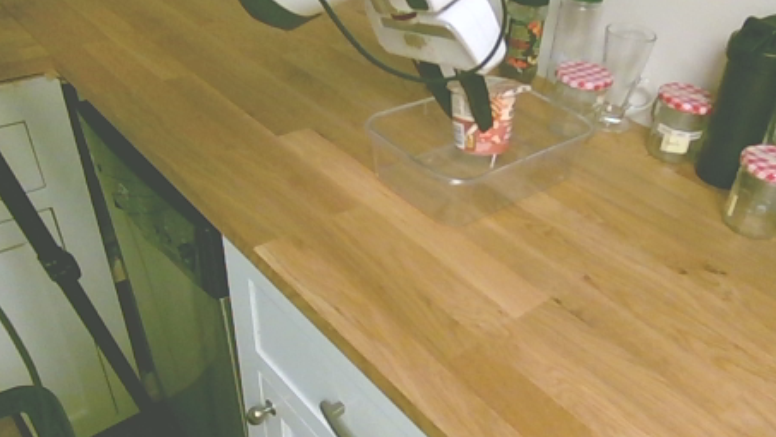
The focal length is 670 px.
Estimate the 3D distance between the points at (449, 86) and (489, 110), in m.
0.07
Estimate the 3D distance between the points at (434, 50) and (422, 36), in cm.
1.9
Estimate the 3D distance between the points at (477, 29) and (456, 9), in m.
0.03
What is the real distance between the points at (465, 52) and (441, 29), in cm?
3.7
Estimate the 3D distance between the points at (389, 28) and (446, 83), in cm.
9.2
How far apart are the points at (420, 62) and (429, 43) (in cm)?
6.6
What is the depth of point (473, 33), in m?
0.66
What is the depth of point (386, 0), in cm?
67.7
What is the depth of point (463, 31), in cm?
65.0
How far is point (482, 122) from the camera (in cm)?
78.3
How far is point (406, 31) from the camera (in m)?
0.74
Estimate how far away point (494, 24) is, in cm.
66.6
